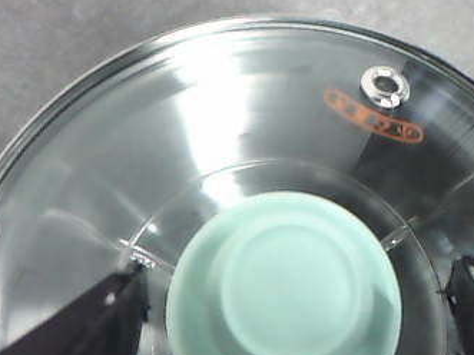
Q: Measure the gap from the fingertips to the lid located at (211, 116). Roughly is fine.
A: about 7cm
